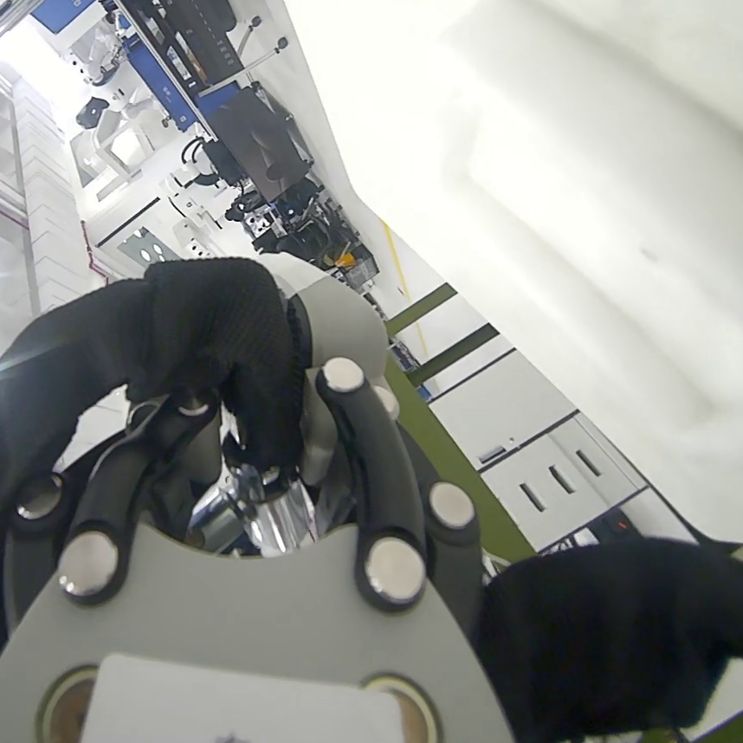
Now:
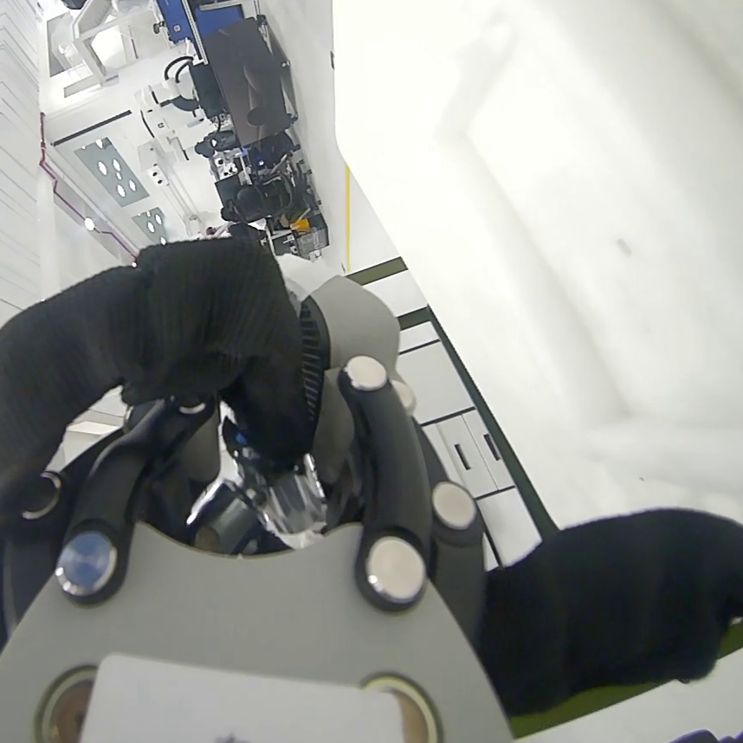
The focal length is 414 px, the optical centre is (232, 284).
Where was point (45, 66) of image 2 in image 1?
[76, 179]
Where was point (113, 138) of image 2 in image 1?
[149, 226]
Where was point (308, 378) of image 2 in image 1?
moved
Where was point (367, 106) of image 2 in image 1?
[372, 158]
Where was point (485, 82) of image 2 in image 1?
[468, 135]
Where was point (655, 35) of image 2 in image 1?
[604, 78]
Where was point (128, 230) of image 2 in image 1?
hidden
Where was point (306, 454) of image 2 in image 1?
hidden
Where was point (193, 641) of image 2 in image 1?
on the gripper
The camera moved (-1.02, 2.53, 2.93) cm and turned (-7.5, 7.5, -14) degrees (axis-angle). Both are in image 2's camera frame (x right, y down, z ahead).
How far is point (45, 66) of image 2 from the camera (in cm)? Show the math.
Same point in image 1: (76, 179)
Lens distortion: too large to triangulate
Estimated depth ≈ 503.8 cm
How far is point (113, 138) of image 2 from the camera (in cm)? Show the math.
Same point in image 1: (149, 226)
Lens distortion: small
Without the rotation = (149, 226) rotated by (7.5, -7.5, 14) degrees = (112, 140)
Shift in y = 140 - 138 = 2 px, too small to triangulate
Estimated depth ≈ 508.4 cm
